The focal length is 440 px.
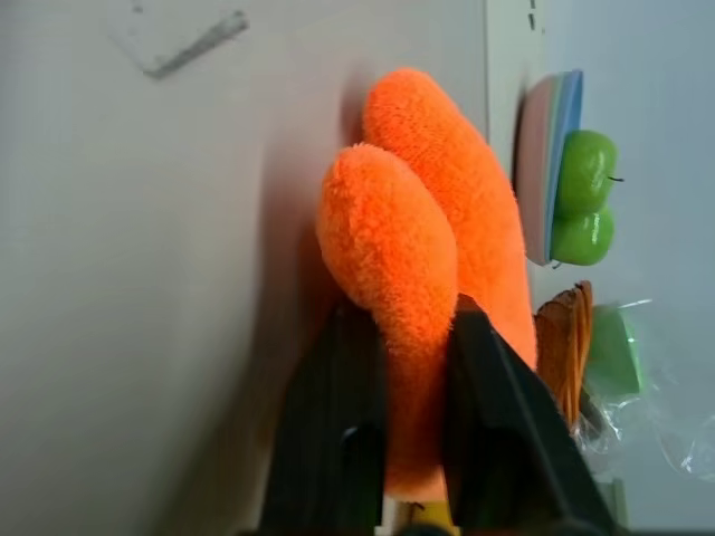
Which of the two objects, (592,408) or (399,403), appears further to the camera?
(592,408)

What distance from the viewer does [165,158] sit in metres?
0.06

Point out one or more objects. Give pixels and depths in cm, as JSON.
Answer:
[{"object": "toy", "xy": [413, 269], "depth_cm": 7.2}]

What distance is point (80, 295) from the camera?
0.05 metres

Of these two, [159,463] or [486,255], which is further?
[486,255]

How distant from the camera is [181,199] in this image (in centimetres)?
6.5

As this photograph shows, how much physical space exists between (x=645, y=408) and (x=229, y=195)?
510mm

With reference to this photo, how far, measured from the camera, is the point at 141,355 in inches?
2.38

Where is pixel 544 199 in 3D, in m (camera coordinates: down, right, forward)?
(-0.055, 0.145, 0.340)

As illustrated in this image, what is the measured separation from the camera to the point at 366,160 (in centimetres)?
7.8

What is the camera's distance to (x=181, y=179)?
2.57 inches

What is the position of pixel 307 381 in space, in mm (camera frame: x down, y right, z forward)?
(17, -7, 66)

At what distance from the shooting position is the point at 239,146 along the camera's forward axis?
7.4cm

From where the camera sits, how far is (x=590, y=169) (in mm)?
361

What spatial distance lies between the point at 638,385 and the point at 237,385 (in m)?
0.48

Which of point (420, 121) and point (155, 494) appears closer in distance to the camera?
point (155, 494)

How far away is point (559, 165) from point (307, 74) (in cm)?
30.1

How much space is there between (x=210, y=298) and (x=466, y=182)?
2.51 inches
